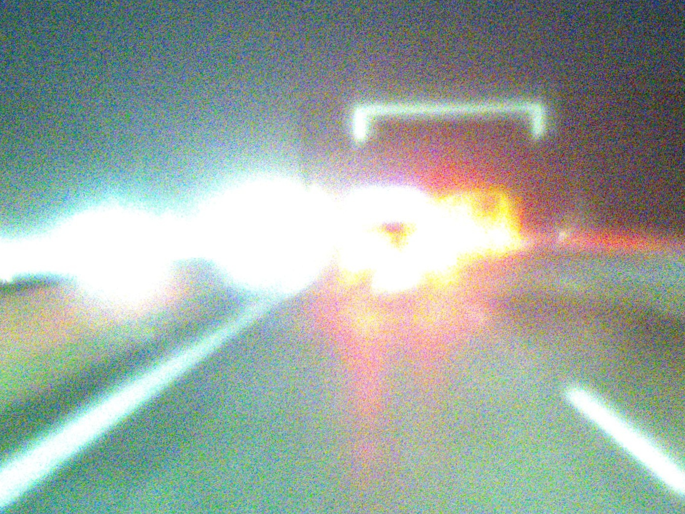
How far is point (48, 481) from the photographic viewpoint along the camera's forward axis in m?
9.95

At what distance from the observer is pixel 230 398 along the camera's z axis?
45.8 ft

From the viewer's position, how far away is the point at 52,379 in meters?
15.7

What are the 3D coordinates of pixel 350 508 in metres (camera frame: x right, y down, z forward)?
(0.04, 1.30, 8.91)

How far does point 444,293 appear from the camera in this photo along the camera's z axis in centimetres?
3088

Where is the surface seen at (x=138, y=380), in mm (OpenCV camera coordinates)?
(-1827, 1093, 15389)

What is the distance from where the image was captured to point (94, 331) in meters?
18.7

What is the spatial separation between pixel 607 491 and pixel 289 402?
4.56 metres

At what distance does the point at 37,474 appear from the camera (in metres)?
10.2

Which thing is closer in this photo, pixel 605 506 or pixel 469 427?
pixel 605 506

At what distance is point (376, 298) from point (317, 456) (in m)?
19.7

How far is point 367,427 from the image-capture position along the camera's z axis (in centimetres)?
1238

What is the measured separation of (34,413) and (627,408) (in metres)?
4.71

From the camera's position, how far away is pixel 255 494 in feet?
30.9

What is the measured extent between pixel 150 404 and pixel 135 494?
4.93 meters

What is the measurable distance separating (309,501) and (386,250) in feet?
71.1

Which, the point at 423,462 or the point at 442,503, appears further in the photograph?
the point at 423,462

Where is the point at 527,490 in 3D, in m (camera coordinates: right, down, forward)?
(1.04, 1.31, 9.62)

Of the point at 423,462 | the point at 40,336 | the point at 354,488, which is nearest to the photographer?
the point at 354,488

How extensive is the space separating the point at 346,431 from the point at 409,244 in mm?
18473

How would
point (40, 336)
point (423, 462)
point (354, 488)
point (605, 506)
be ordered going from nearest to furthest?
point (605, 506)
point (354, 488)
point (423, 462)
point (40, 336)

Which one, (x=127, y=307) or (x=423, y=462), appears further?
(x=127, y=307)

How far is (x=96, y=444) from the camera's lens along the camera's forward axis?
464 inches
